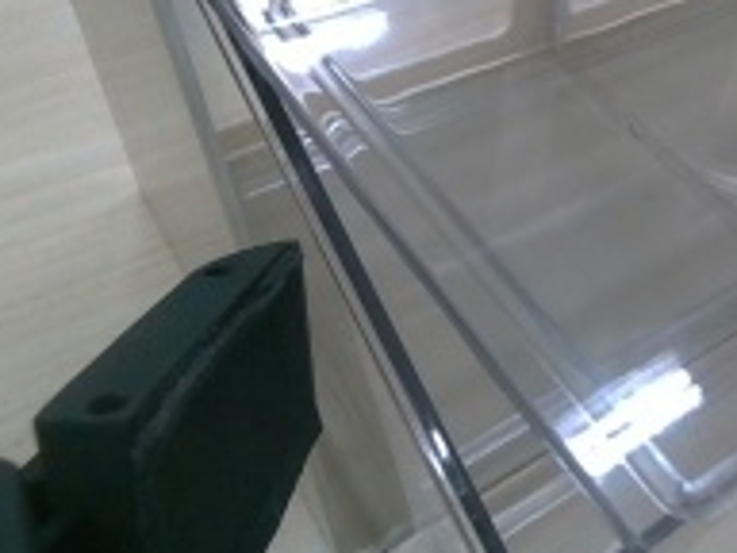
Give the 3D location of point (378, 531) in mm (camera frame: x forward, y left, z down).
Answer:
(176, -3, 52)

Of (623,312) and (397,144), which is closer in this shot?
(623,312)

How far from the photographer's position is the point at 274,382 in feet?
0.301

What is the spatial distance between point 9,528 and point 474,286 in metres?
0.158

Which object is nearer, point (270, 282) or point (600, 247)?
point (270, 282)

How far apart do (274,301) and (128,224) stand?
0.154 metres

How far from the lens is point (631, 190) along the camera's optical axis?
0.234m

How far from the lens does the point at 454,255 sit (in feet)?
0.724

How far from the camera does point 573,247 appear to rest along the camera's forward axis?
0.726ft

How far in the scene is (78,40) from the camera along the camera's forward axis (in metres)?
0.287

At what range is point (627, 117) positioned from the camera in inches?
9.95

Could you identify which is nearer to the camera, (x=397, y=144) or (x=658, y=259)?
(x=658, y=259)

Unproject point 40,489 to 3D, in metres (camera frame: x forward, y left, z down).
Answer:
(0.073, 0.025, 0.017)

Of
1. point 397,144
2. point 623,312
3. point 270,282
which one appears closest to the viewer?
point 270,282

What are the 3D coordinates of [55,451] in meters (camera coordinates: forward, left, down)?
(0.072, 0.024, 0.013)

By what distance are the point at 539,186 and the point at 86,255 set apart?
0.121 m

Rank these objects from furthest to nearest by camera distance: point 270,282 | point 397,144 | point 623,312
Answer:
point 397,144 > point 623,312 > point 270,282

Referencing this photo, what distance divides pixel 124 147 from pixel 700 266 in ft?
0.539

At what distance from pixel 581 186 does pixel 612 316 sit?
46mm

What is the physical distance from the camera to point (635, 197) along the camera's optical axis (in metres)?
0.232

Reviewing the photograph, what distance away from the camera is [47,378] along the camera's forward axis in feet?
0.682

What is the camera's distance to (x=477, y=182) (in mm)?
237

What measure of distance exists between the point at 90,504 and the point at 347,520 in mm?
107
